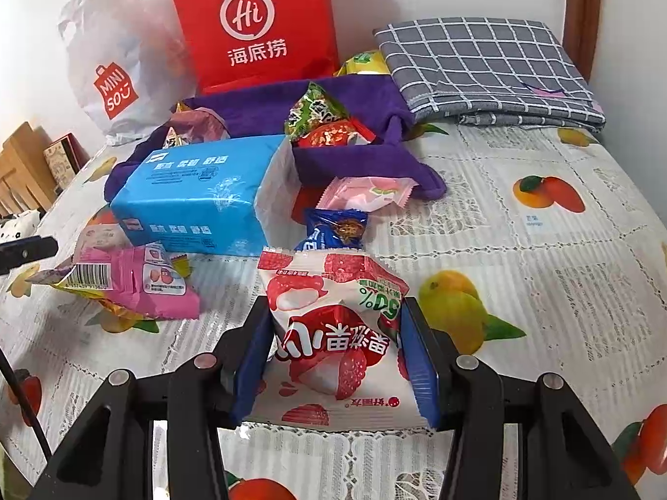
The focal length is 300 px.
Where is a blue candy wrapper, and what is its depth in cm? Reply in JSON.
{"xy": [331, 228], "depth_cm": 21.3}
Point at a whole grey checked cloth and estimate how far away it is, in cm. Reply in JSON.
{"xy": [502, 72], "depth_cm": 36.1}
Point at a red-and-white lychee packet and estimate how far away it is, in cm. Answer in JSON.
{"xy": [336, 370], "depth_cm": 9.4}
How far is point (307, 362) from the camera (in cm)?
9.4
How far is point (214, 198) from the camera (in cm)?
19.1
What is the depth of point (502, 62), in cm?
36.9
